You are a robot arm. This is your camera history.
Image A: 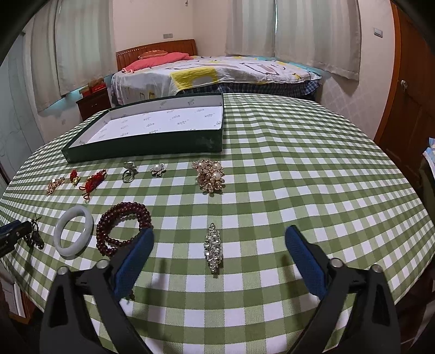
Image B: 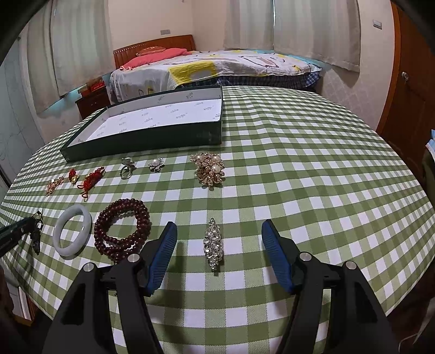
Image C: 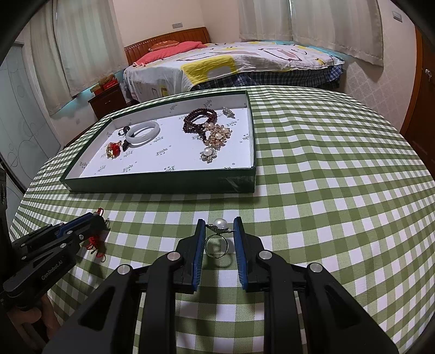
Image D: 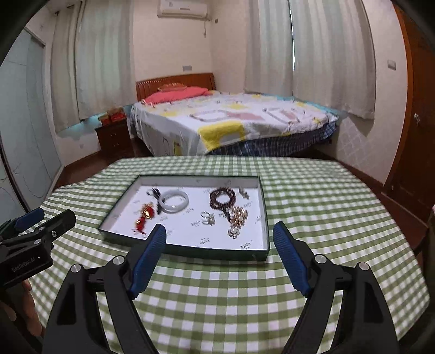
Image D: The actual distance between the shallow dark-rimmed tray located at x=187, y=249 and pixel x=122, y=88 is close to 248.2 centimetres.
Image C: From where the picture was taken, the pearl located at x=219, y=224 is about 12.3 centimetres away.
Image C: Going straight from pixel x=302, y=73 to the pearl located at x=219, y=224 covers 102.9 centimetres.
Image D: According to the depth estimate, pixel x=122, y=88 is 178.3 centimetres from the camera.
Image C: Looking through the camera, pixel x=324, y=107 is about 27.8 centimetres away.
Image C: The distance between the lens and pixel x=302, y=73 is 73.3 centimetres.
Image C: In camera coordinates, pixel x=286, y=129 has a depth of 23.5 centimetres.
